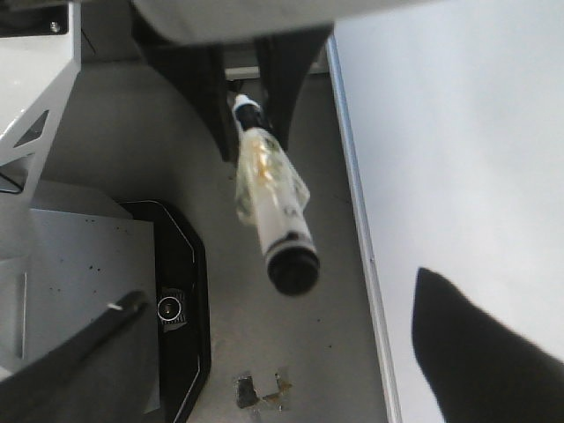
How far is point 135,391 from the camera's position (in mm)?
98

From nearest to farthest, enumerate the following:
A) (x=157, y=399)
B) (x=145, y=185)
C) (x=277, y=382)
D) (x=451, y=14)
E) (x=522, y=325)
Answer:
(x=522, y=325) < (x=451, y=14) < (x=157, y=399) < (x=277, y=382) < (x=145, y=185)

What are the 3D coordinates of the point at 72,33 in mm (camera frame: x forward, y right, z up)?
(426, -201, 164)

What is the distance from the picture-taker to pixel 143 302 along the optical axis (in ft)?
0.34

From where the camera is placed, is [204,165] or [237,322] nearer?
[237,322]

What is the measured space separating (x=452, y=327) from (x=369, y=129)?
1.322 ft

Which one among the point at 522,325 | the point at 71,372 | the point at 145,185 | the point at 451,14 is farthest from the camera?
the point at 145,185

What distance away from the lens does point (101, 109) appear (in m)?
1.20

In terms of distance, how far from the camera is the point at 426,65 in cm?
41.8

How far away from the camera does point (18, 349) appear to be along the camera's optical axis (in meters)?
0.52

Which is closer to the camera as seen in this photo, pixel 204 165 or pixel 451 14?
pixel 451 14

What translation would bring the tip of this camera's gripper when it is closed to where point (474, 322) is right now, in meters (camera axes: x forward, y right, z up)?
(-0.028, 0.037, 0.007)

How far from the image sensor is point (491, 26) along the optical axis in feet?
1.20

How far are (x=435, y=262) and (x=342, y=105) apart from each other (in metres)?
0.21

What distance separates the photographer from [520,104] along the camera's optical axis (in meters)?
0.34

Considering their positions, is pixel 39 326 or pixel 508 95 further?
pixel 39 326

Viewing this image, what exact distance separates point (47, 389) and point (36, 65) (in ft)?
1.44

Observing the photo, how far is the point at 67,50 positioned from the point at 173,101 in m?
0.81

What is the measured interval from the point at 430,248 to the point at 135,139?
38.14 inches

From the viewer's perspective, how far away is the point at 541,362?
2.94 inches

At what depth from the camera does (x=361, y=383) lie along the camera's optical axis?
41.26 inches

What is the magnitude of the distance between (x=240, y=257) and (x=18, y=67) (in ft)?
2.48

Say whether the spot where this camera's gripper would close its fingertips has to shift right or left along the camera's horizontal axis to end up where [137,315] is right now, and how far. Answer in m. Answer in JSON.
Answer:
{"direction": "left", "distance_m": 0.035}

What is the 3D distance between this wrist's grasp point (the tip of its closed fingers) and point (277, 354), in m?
1.00

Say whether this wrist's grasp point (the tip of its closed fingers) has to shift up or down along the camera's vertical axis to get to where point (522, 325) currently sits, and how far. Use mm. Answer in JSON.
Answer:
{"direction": "down", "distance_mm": 63}

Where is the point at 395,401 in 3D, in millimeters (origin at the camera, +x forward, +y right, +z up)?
(431, 114, -197)

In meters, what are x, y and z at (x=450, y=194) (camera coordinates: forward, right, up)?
(0.391, 0.153, 0.006)
